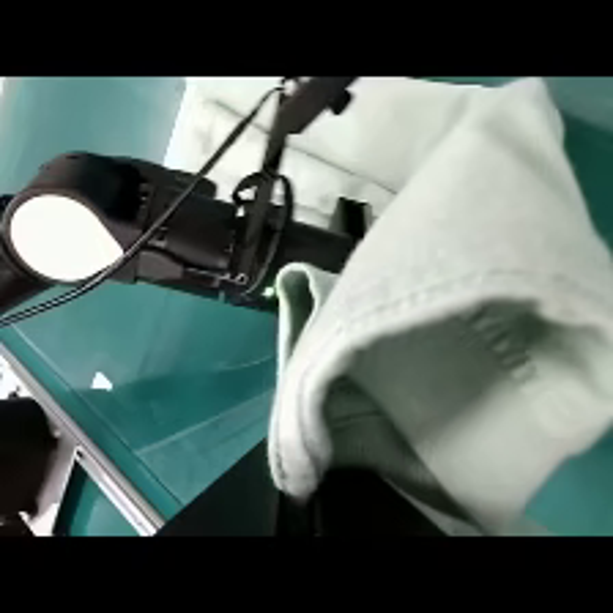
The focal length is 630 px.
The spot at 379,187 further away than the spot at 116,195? yes
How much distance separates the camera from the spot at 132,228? I'd say 34.7 centimetres.
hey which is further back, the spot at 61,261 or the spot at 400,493 I'd go with the spot at 61,261.
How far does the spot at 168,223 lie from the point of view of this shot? I'd say 35.1 centimetres.
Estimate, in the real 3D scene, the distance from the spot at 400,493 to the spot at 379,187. 35.5 centimetres or so.
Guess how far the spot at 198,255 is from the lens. Approximately 35.2 centimetres.
